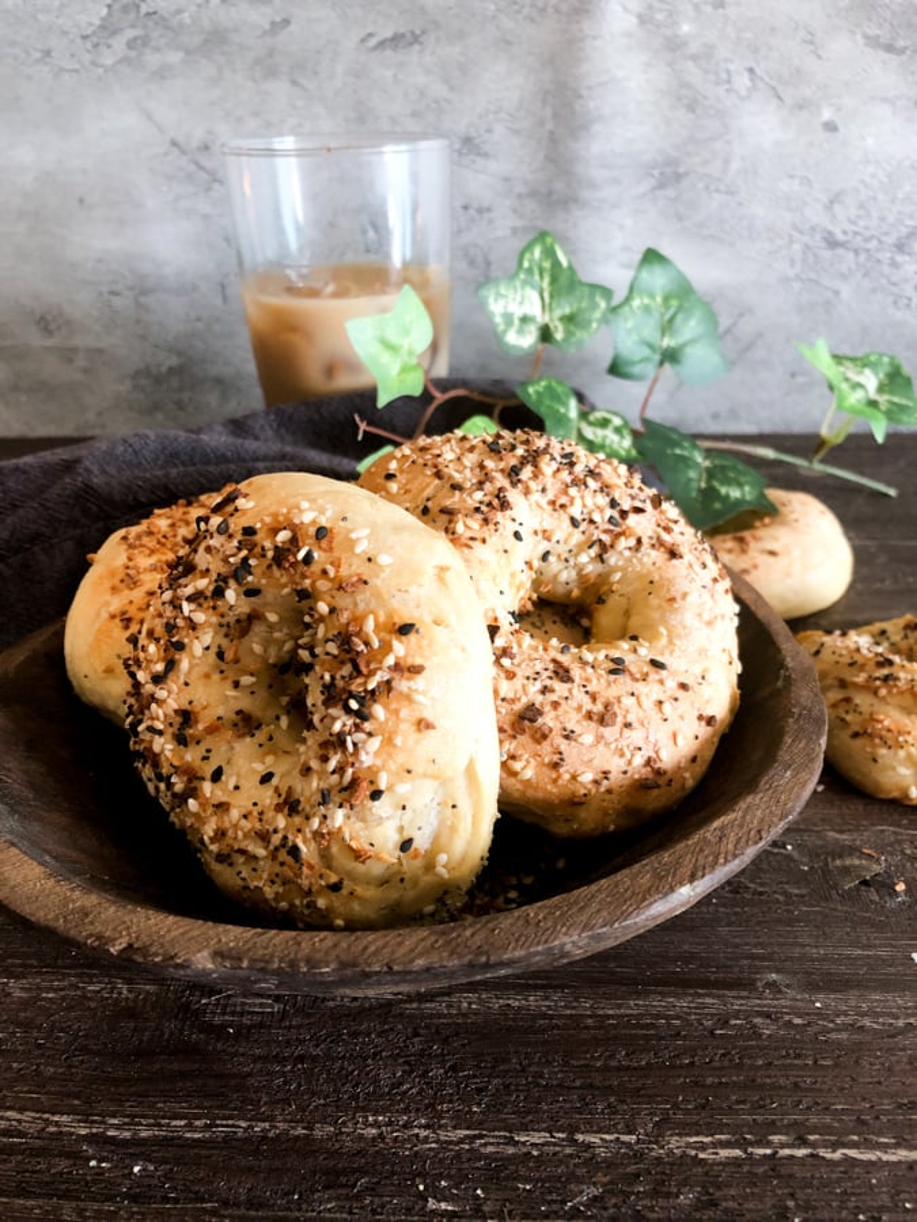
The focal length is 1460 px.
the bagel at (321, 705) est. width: 10.1 cm
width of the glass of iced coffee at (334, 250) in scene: 7.9 cm
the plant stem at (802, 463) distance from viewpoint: 52.1 cm
